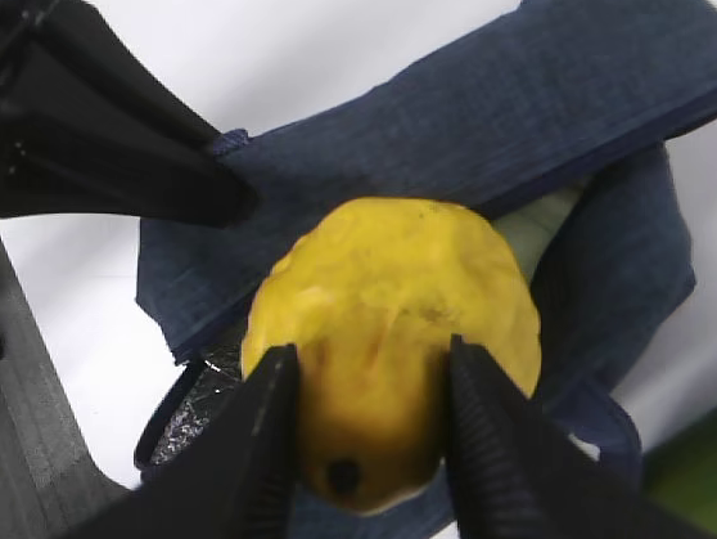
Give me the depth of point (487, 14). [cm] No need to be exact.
Around 43 cm.
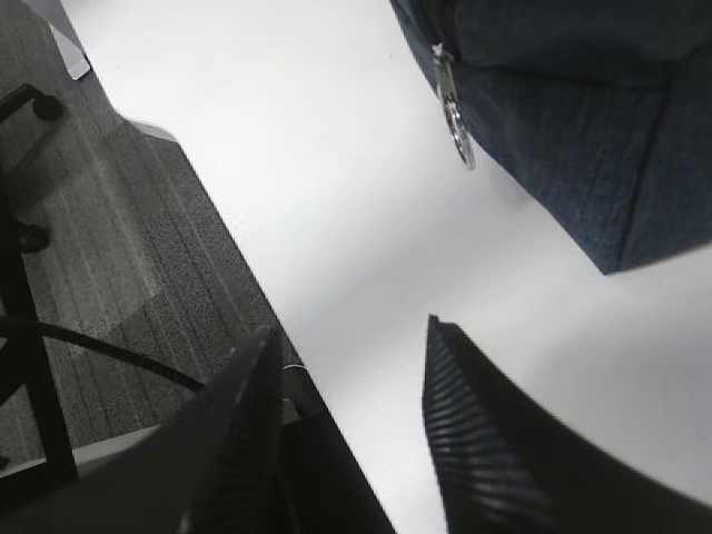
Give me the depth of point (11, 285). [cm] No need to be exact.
Around 36 cm.
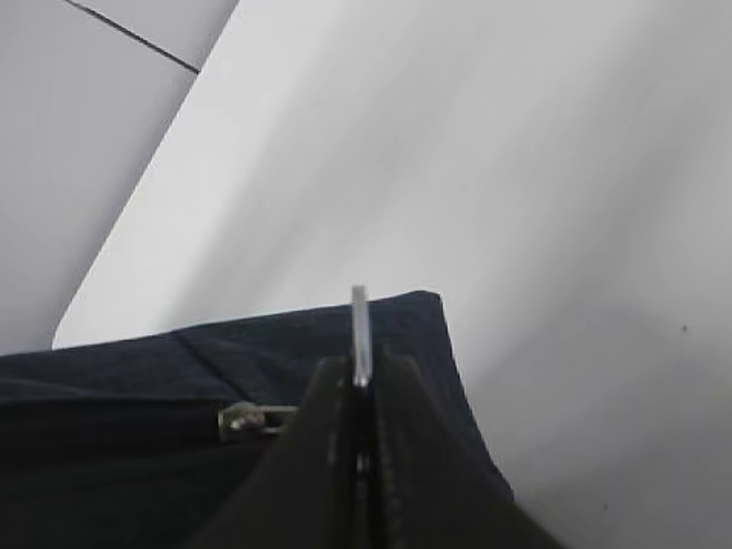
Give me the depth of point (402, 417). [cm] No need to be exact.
Around 10 cm.
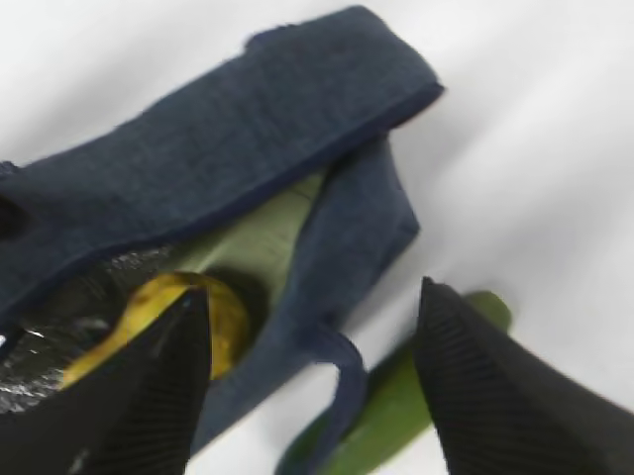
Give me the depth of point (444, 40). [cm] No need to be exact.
Around 39 cm.
